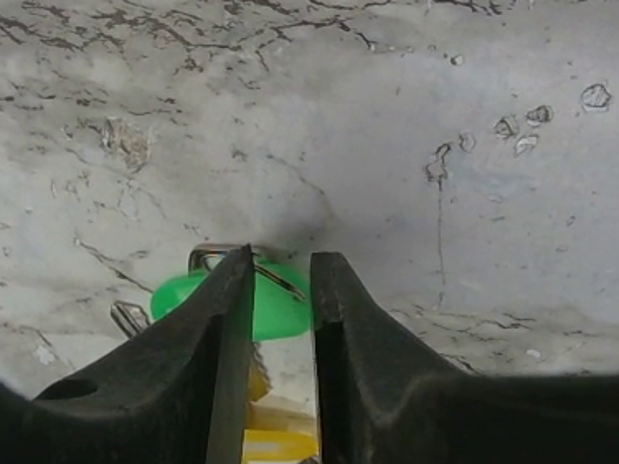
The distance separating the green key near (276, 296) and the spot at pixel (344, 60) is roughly 6.1 cm.
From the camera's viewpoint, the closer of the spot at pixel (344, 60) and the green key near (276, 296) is the spot at pixel (344, 60).
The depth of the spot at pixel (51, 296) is 18.6 cm.
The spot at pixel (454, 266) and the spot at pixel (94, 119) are 9.4 cm apart.
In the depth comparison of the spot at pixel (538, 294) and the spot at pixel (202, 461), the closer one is the spot at pixel (202, 461).
